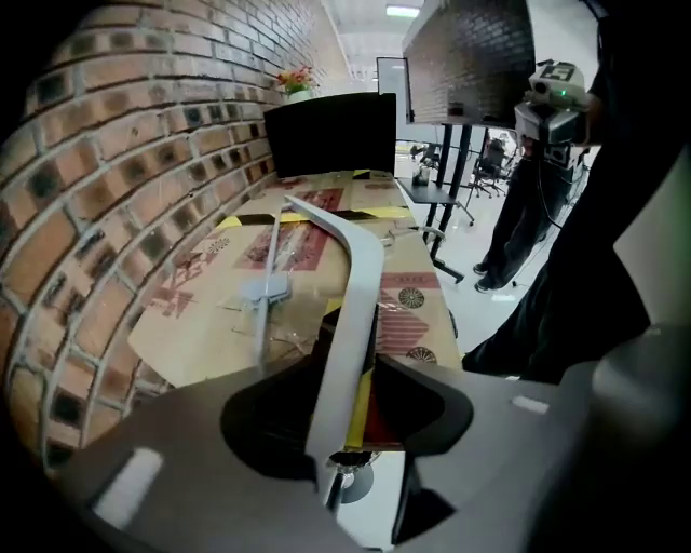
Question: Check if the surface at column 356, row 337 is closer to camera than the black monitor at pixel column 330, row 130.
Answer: Yes

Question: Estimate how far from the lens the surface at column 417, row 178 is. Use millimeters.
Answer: Estimated at 897 millimeters.

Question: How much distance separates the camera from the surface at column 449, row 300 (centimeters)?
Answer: About 104 centimeters.

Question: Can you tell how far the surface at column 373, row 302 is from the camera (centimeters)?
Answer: Roughly 12 centimeters.

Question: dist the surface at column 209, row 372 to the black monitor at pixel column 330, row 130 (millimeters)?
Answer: That's roughly 613 millimeters.

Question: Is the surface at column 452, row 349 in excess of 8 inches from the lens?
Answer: No

